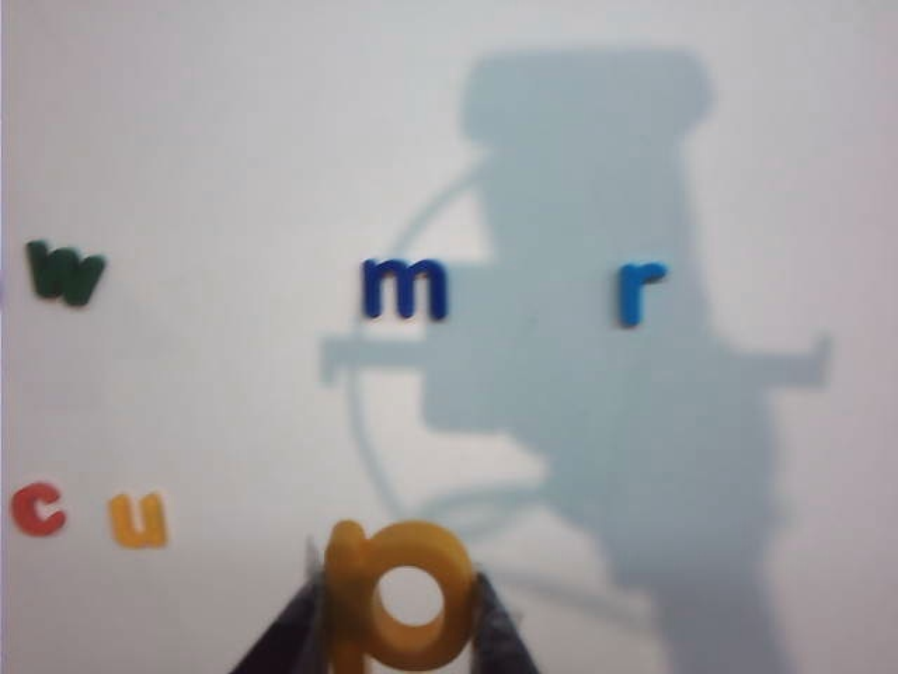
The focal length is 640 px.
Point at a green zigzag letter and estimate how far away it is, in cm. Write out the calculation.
Location: (70, 277)
Edges: (31, 266), (95, 283)
Span in pixels = √((95 − 31)² + (283 − 266)²) = 66 px
Real span ≈ 2.9 cm
Depth = focal length × real span / span in pixels = 640 × 2.9 / 66 = 28.1 cm
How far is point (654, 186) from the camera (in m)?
0.23
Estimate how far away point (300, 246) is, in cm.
25.5
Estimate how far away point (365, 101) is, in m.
0.24
